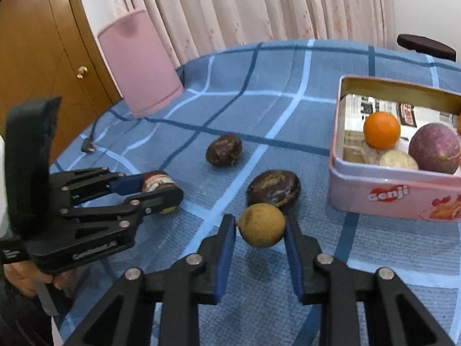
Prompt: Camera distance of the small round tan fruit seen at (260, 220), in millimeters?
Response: 107 mm

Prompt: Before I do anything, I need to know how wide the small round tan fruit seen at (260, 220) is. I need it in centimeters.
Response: 3 cm

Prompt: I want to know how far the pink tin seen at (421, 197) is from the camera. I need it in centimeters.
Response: 10 cm

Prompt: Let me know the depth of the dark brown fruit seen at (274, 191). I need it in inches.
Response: 6 in

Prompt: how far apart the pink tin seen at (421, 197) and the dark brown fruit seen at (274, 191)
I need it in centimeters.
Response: 11 cm

